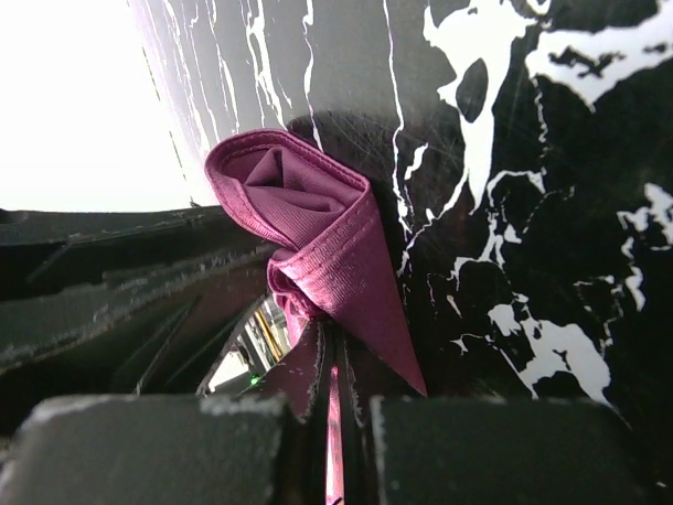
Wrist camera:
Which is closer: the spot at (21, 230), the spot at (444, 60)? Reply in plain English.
Between the spot at (444, 60) and the spot at (21, 230), the nearer to the camera turns out to be the spot at (444, 60).
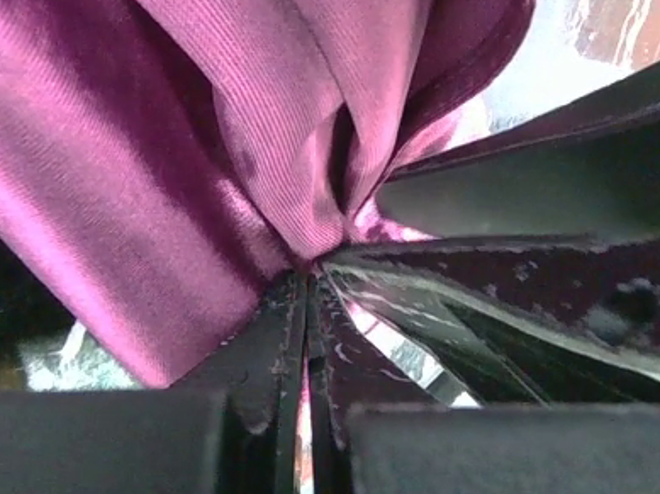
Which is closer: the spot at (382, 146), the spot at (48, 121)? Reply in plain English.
Between the spot at (48, 121) and the spot at (382, 146), the nearer to the camera turns out to be the spot at (48, 121).
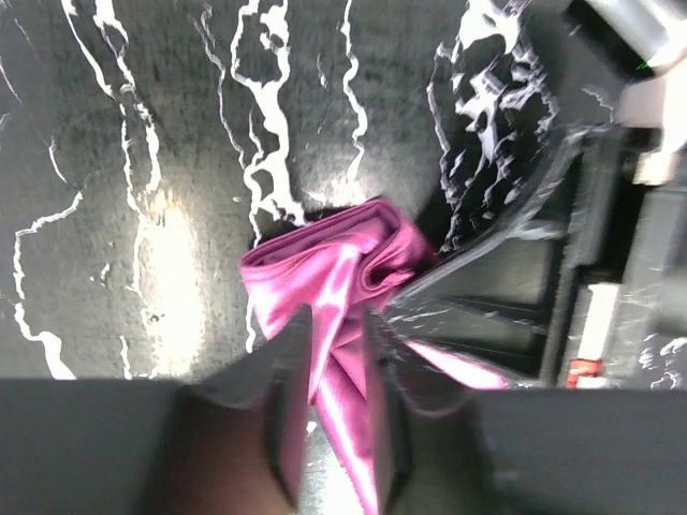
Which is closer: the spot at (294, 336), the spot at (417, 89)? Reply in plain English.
Between the spot at (417, 89) and the spot at (294, 336), the nearer to the camera turns out to be the spot at (294, 336).
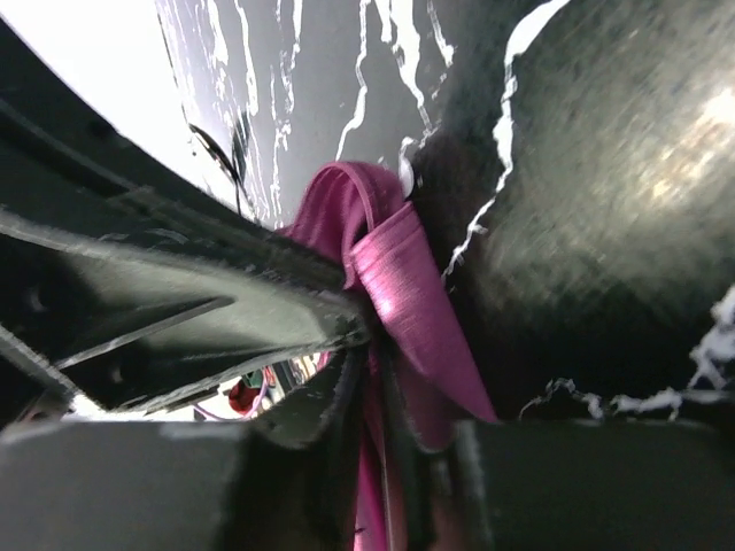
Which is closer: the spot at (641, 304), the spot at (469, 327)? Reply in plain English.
Between the spot at (469, 327) and the spot at (641, 304), the nearer to the camera turns out to be the spot at (641, 304).
